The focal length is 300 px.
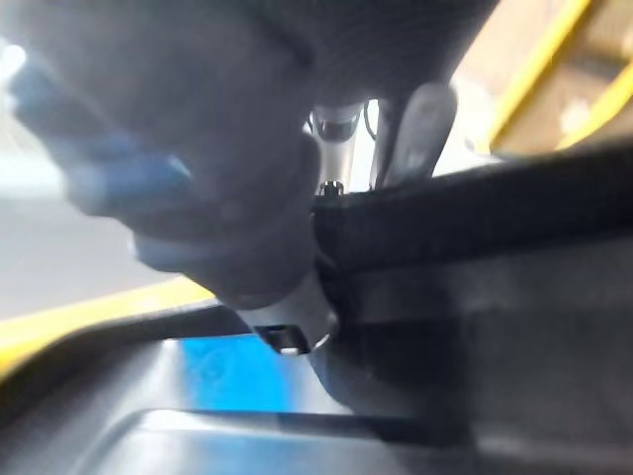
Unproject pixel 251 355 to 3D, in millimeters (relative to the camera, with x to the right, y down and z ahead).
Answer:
(-22, 45, 126)

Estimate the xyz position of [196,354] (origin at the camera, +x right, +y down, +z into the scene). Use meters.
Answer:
(-0.051, 0.051, 0.142)

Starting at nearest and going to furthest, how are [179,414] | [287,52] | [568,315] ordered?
[287,52] < [568,315] < [179,414]

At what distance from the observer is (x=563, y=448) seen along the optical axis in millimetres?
81

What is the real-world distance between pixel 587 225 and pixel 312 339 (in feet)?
0.28

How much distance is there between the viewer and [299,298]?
8.0 centimetres

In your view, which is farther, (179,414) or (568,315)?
(179,414)

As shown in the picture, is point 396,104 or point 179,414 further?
point 179,414

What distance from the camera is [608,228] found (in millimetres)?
84

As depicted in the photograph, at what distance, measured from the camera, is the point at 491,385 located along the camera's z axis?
92mm

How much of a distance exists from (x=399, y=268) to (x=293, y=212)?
0.05 metres

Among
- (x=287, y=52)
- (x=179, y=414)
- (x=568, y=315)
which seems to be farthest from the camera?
(x=179, y=414)

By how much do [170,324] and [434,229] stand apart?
123 millimetres

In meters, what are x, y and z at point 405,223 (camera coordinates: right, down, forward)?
(0.031, -0.007, 0.092)

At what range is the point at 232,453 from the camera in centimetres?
11.6

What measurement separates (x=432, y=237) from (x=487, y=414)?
5.6cm

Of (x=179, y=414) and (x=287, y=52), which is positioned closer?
(x=287, y=52)

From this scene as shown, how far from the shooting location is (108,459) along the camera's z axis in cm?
14.5

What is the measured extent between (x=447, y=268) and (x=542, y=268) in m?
0.03

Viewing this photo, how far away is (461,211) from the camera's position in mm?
88

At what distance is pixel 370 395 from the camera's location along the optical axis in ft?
0.35

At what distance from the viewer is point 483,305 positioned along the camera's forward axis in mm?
97

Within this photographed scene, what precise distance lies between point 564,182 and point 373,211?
0.05 meters
